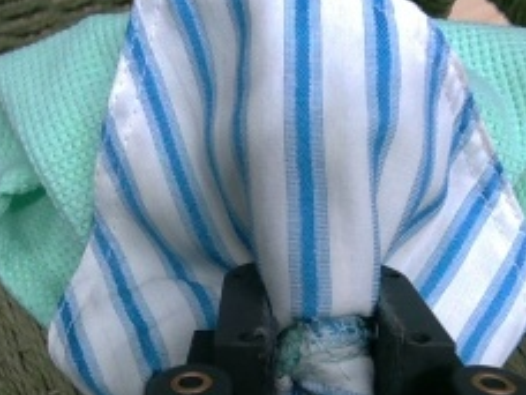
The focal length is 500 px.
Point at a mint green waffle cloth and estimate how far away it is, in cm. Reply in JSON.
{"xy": [44, 82], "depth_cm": 12.3}
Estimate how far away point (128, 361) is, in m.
0.101
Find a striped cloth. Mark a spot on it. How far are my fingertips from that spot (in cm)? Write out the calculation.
Where the fingertips would meet: pixel (310, 306), depth: about 11.4 cm
Striped cloth: pixel (296, 158), depth: about 8.6 cm
Ahead = object depth - fingertip depth = 8.6 - 11.4 = -2.8 cm
Right of the fingertips: about -0.5 cm
Down from the fingertips: about -2.7 cm
Straight-line distance = sqrt(ahead^2 + right^2 + down^2) = sqrt((-2.8)^2 + (-0.5)^2 + (-2.7)^2) = 3.9 cm
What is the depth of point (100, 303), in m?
0.109
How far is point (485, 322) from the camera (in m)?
0.101
